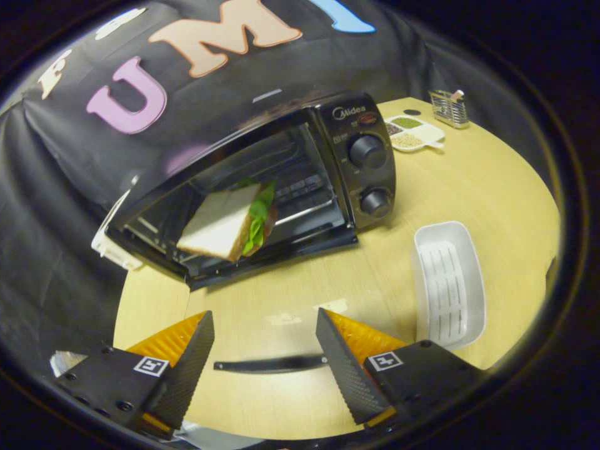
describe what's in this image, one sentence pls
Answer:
A fisheye view from a gripper shows a black Midea toaster oven with a sandwich at its open front, sitting on a pale wood-look table with a white slotted basket to its right and large colorful letters on dark fabric behind.
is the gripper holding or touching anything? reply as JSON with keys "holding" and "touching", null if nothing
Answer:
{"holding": null, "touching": null}
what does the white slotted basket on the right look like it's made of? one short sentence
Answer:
It looks like it's made of plastic.
i need the depth for the point at (204,324)
Answer in millimetres.
Answer:
107
What depth does the camera see the point at (324,235) at in millimetres?
Answer:
272
